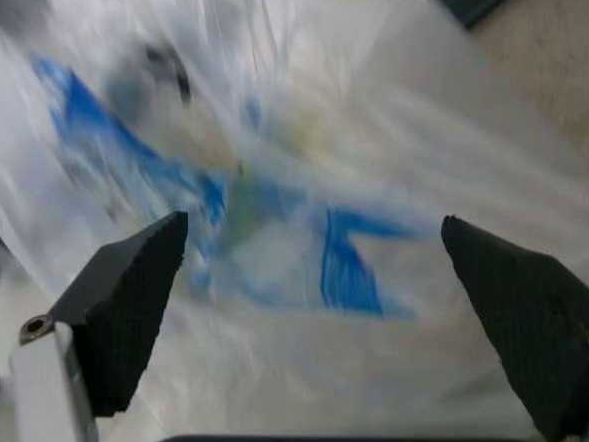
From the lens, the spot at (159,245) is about 10.2 cm away.
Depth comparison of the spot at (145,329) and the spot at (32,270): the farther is the spot at (32,270).
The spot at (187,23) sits 23.3 cm from the camera.
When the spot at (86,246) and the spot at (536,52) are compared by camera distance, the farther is the spot at (536,52).
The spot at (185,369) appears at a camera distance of 28.9 cm.
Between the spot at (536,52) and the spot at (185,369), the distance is 91.4 cm.
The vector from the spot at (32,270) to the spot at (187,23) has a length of 16.2 cm.
